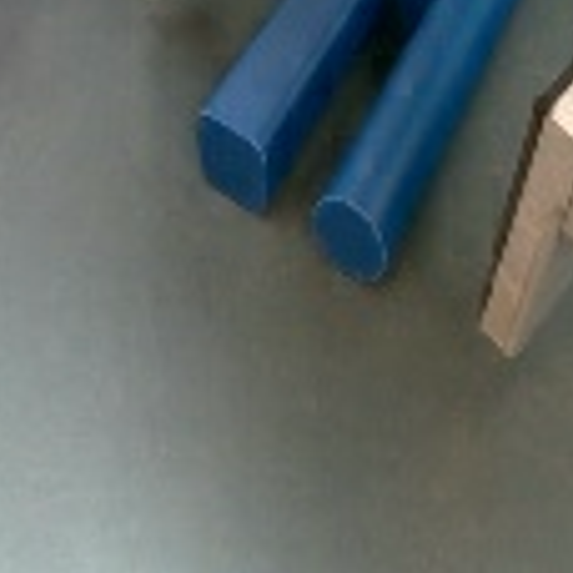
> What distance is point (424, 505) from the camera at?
~12.7 centimetres
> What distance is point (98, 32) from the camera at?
~17.1 centimetres
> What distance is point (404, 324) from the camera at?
~14.2 centimetres
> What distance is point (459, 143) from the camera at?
~16.2 centimetres
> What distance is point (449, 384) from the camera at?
~13.7 centimetres
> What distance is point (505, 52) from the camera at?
~17.5 centimetres
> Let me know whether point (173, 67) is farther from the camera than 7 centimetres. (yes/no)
yes
